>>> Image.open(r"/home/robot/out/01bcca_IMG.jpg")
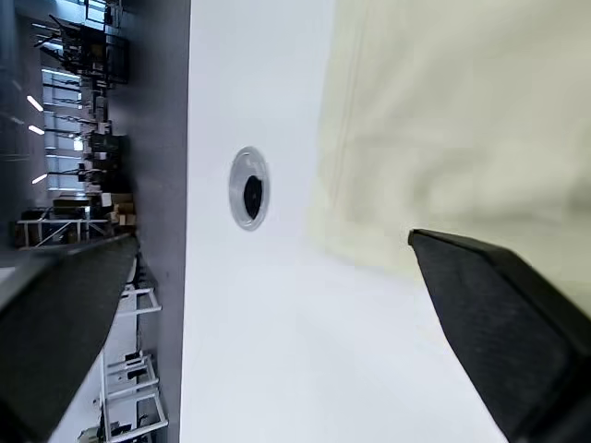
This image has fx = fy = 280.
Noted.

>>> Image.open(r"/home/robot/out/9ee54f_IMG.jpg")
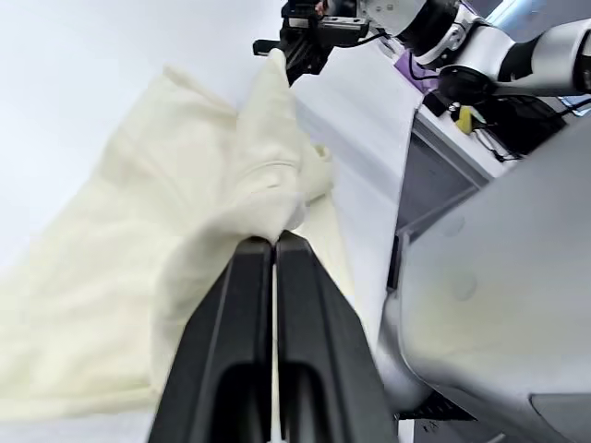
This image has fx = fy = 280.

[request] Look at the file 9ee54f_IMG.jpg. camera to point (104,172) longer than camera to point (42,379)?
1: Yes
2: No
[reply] 1: Yes
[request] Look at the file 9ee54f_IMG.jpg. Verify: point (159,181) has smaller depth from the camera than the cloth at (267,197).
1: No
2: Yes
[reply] 1: No
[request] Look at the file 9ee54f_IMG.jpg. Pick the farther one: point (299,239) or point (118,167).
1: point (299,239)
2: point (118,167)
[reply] 2: point (118,167)
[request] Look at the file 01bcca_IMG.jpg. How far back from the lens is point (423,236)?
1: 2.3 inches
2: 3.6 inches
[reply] 2: 3.6 inches
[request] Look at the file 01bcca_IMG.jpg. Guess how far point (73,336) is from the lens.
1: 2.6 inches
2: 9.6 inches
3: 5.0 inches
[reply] 1: 2.6 inches
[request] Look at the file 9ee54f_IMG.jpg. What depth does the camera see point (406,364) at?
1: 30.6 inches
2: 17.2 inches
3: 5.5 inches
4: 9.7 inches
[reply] 4: 9.7 inches
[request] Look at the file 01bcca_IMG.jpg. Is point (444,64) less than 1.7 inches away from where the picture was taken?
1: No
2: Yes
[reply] 1: No
